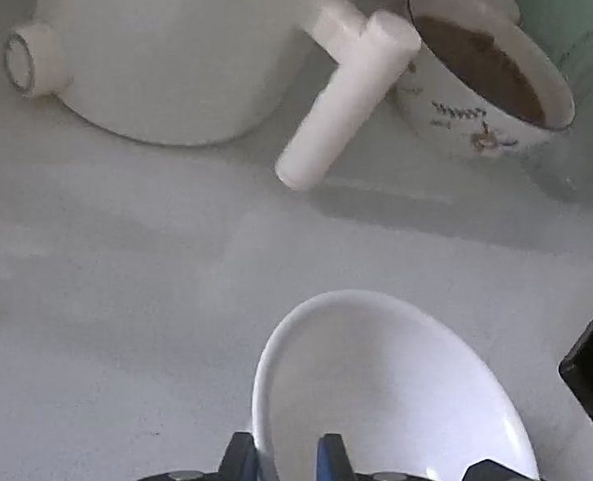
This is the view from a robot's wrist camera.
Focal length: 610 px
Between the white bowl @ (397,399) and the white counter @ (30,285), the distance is 17.2 cm.
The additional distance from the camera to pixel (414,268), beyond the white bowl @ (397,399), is 16.2 cm.
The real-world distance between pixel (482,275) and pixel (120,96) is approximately 25.3 cm.
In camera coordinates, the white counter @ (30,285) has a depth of 26.5 cm.
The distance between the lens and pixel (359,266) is 35.4 cm.
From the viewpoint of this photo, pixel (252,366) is 28.9 cm away.
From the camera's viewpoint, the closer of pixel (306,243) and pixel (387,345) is pixel (387,345).
